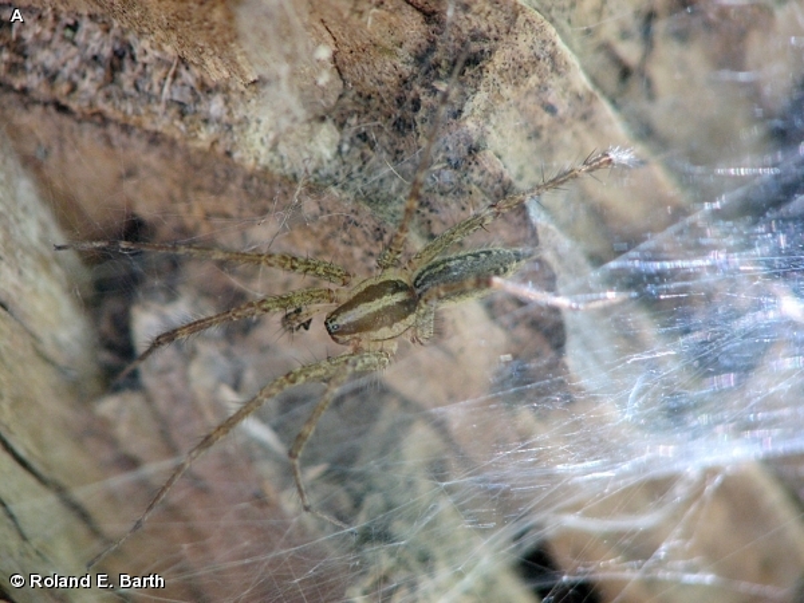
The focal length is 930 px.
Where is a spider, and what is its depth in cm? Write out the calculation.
Position in the image: (353, 307)
Endpoints: (87, 564), (630, 158)
Span in the image = sqrt((630 - 87)**2 + (564 - 158)**2) = 678 px
Real span ~ 4.9 cm
Distance from the camera = focal length * real span / span in the image = 930 * 4.9 / 678 = 6.7 cm
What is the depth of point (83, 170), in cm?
6.8
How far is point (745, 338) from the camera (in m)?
0.066
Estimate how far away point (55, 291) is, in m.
0.068
